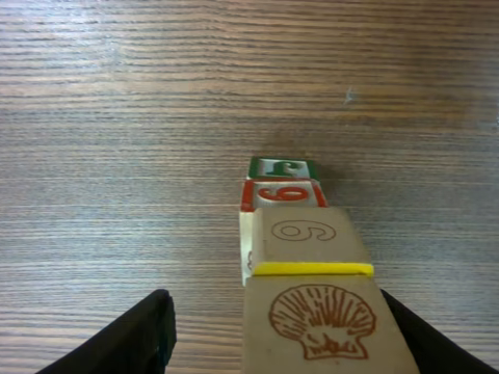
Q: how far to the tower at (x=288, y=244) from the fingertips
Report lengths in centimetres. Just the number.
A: 2.1
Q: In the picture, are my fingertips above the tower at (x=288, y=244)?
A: no
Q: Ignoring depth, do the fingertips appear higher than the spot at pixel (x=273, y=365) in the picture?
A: yes
